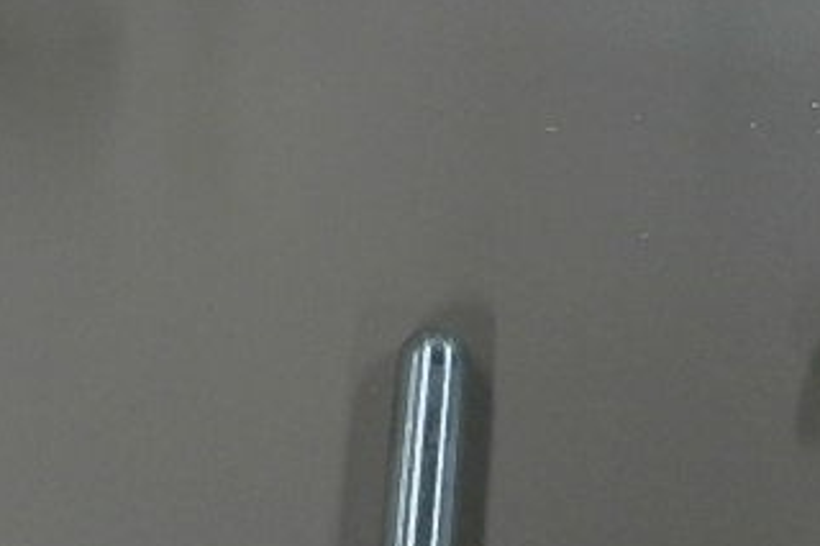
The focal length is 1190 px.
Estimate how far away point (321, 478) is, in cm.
39.0
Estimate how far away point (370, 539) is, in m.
0.387
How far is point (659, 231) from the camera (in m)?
0.420
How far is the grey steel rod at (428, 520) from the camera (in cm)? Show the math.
Physical span ≈ 2.1 cm
Opposite edges: (389, 518), (455, 523)
Span in the image = √((455 − 389)² + (523 − 518)²) = 66 px
Depth = focal length × physical span / span in the image = 1190 × 2.1 / 66 = 37.9 cm
